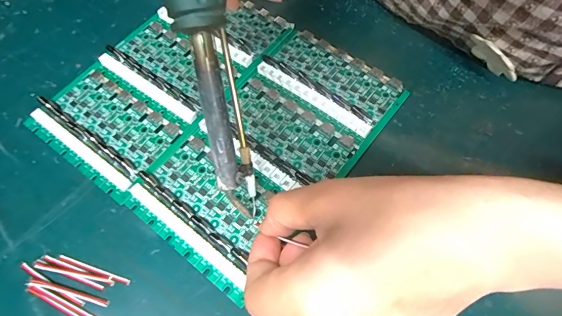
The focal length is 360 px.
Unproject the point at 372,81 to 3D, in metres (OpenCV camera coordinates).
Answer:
(0.068, -0.057, 0.273)

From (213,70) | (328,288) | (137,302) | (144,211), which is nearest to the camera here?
(328,288)

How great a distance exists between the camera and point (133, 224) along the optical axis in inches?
9.07

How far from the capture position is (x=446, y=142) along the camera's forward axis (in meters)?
0.25

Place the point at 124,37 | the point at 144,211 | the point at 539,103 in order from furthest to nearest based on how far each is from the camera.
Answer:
the point at 124,37 > the point at 539,103 > the point at 144,211

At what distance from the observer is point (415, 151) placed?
0.822ft

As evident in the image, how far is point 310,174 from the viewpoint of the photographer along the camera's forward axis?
23.9 cm

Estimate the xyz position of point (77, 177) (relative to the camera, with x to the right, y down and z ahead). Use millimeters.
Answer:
(-138, 13, 246)

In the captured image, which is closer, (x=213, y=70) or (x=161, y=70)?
(x=213, y=70)

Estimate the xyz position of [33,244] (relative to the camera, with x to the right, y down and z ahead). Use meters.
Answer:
(-0.154, 0.054, 0.225)

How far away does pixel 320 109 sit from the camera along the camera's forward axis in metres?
0.26

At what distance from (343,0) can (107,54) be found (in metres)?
0.20

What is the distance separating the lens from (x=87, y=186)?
242 mm

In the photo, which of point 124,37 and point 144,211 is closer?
point 144,211

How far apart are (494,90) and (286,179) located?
6.52 inches

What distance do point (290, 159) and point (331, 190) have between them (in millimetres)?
75

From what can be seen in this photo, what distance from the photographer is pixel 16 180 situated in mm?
248

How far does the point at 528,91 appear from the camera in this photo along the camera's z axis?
0.26m

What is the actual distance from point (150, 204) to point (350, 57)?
7.12 inches

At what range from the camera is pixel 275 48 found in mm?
290

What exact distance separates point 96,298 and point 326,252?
14.4cm

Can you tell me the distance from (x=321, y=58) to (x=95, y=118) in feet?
0.57

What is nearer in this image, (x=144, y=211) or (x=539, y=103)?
(x=144, y=211)
